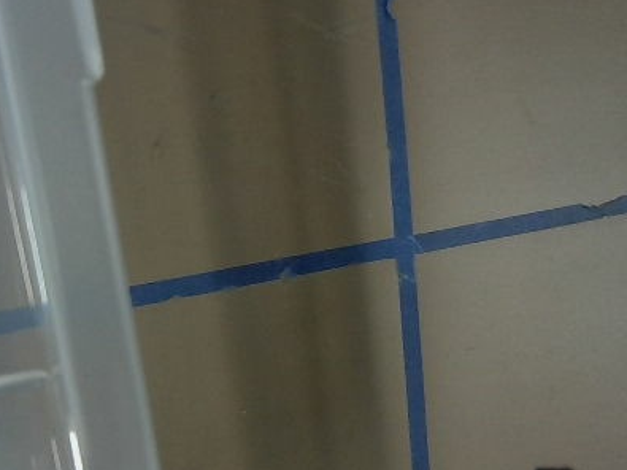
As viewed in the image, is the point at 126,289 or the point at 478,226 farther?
the point at 478,226

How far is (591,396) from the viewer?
0.418 metres

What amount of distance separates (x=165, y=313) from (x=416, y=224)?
0.419 ft

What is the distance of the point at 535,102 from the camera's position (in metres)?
0.373

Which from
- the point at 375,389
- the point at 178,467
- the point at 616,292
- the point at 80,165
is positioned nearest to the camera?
the point at 80,165

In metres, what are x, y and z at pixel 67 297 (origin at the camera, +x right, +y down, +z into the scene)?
(-0.106, 0.027, 0.312)

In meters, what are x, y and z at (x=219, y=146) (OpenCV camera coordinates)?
(-0.041, -0.039, 0.323)

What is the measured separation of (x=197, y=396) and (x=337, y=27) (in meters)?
0.180

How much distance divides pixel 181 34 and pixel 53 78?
0.187 feet

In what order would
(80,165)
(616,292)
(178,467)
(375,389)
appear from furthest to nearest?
(616,292) > (375,389) > (178,467) > (80,165)

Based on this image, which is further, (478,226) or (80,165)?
(478,226)

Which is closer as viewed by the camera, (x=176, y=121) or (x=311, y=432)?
(x=176, y=121)

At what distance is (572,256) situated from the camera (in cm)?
39.7

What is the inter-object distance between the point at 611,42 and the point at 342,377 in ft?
0.703

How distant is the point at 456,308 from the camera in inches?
14.93

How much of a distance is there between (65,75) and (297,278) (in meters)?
0.138

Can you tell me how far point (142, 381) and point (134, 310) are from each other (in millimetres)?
34

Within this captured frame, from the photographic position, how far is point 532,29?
0.365 metres

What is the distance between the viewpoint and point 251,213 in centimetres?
33.4

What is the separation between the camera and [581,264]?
0.400m

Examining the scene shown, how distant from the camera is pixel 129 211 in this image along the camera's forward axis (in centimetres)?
31.5

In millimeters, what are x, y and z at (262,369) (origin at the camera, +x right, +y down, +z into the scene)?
(-24, 63, 350)

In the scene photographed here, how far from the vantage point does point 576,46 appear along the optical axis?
374 millimetres
